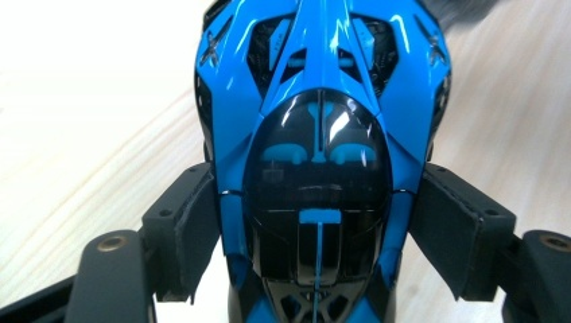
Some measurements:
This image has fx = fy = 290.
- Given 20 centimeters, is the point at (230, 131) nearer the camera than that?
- yes
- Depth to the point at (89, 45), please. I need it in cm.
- 25.6 centimeters
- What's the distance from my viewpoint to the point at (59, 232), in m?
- 0.189 meters
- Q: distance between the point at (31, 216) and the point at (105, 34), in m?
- 0.167 meters
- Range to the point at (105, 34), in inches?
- 10.3 inches
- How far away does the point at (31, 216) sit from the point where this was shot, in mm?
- 192 millimeters
